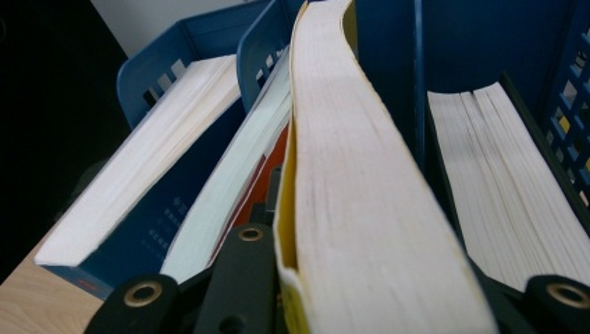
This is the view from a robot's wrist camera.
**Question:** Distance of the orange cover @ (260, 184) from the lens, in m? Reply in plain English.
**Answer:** From where the picture was taken, the orange cover @ (260, 184) is about 0.121m away.

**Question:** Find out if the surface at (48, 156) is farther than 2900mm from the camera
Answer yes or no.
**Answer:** No

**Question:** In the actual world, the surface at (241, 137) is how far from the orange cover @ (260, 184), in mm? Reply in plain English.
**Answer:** Measured point to point, the surface at (241, 137) and the orange cover @ (260, 184) are 34mm apart.

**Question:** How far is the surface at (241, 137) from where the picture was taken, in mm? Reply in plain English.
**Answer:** The camera is separated from the surface at (241, 137) by 145mm.

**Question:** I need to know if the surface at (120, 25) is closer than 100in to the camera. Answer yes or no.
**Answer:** Yes

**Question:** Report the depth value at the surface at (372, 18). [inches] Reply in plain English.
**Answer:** The surface at (372, 18) has a depth from the camera of 7.6in.

